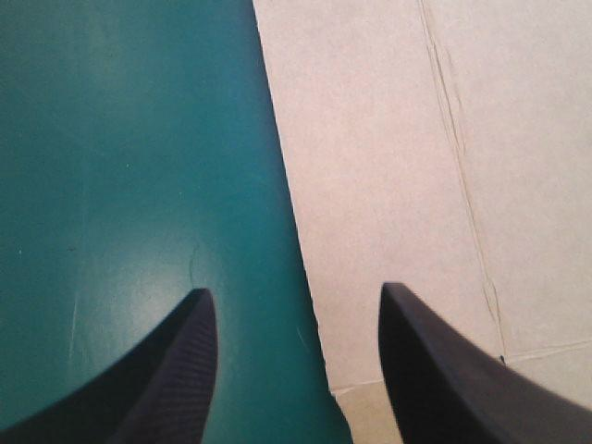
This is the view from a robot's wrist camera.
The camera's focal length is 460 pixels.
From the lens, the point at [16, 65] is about 0.305 meters away.
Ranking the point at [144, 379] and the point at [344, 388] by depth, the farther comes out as the point at [344, 388].
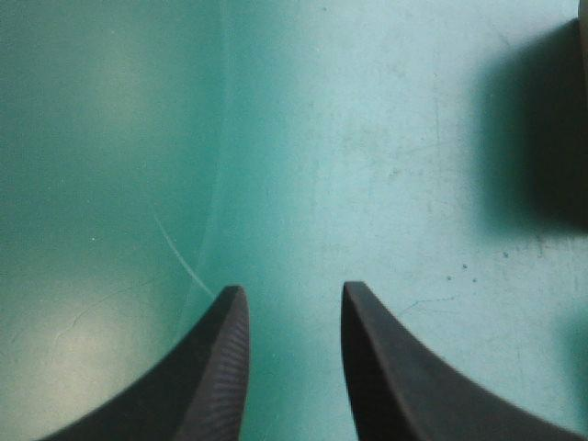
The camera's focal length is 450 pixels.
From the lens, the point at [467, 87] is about 0.345 meters away.
